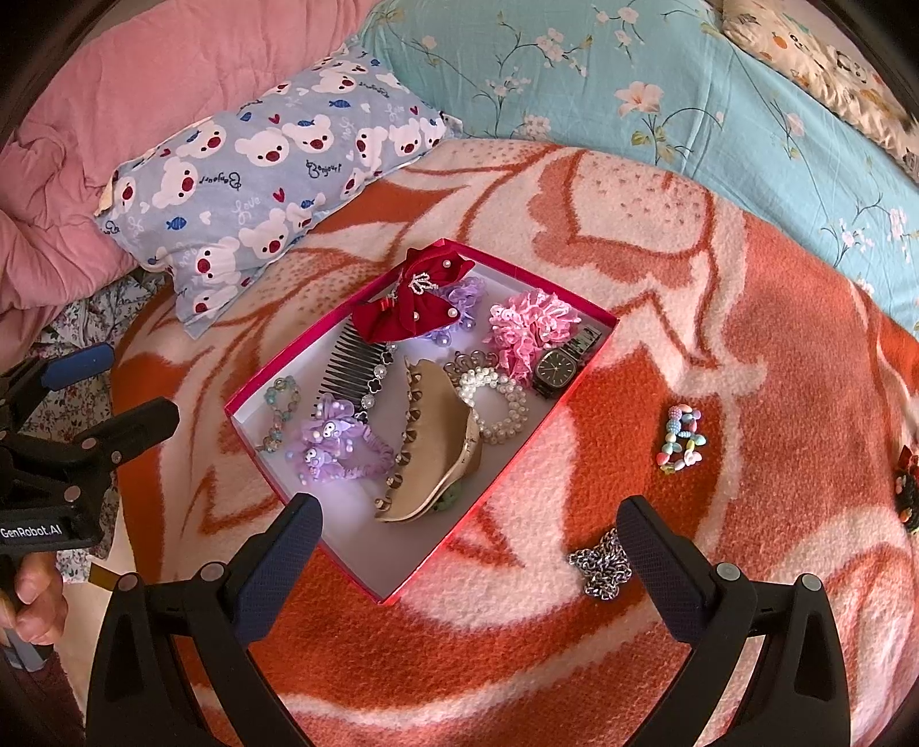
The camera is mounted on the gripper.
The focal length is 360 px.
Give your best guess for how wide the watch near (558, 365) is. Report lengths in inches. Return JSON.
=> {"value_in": 1.1}
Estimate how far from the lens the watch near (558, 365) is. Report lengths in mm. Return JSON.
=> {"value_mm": 261}
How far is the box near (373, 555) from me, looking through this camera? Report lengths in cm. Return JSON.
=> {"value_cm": 20.6}
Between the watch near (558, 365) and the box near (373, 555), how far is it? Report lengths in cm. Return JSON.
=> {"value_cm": 18.8}
